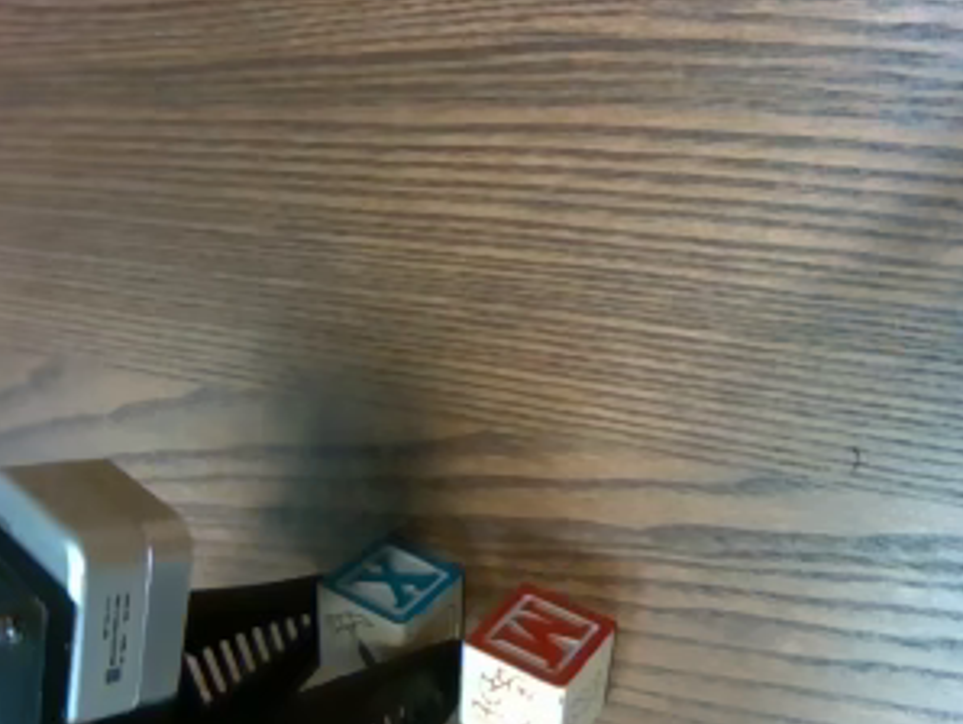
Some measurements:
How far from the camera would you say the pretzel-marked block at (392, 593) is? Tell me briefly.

The pretzel-marked block at (392, 593) appears at a camera distance of 29.0 cm.

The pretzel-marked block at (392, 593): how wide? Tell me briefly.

The pretzel-marked block at (392, 593) is roughly 4.1 cm across.

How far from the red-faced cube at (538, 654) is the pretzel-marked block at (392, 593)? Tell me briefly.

The distance from the pretzel-marked block at (392, 593) to the red-faced cube at (538, 654) is 5.0 cm.

